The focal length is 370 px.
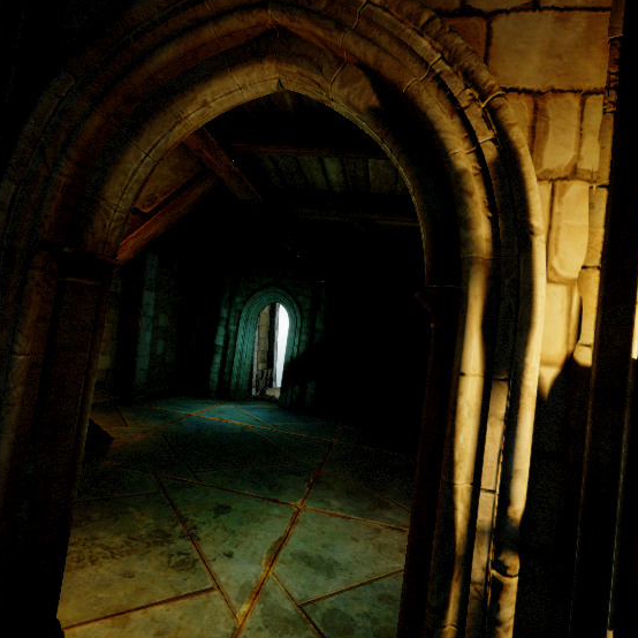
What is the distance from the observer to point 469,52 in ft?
5.11

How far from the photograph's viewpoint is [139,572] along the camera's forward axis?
406 centimetres

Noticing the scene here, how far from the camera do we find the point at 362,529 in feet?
18.6

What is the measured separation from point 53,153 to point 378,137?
70.3 inches

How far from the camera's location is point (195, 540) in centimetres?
478

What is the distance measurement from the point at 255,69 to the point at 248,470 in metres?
6.94

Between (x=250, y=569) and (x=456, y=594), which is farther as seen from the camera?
(x=250, y=569)

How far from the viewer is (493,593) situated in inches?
56.5

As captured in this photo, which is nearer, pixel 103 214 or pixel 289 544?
pixel 103 214

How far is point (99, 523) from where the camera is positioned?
4866 millimetres

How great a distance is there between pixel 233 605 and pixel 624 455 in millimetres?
3984

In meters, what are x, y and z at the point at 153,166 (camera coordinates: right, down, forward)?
(-1.12, -1.03, 2.47)

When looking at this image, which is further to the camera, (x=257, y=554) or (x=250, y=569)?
(x=257, y=554)

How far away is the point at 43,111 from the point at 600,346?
2.87 m

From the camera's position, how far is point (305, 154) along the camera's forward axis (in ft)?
13.1

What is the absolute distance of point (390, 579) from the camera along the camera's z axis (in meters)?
4.55

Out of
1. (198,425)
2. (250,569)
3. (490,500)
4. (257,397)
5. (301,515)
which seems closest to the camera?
(490,500)

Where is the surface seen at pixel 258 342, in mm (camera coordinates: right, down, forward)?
(-3286, 1278, 19971)

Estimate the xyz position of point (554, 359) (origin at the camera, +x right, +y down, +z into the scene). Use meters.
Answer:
(0.95, 0.16, 1.50)

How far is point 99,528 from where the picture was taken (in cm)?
476

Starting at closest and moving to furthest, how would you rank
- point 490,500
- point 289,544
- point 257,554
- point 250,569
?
point 490,500
point 250,569
point 257,554
point 289,544

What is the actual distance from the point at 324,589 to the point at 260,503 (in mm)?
2061

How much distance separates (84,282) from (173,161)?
2443 mm
